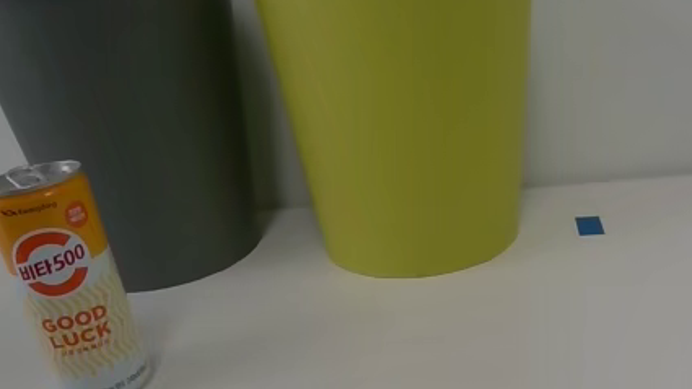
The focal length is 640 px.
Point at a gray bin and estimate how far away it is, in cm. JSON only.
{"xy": [147, 85], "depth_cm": 43.8}
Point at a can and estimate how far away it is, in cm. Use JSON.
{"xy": [52, 233], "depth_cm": 31.9}
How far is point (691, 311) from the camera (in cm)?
37.9
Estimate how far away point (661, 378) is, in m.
0.33
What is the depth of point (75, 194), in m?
0.32
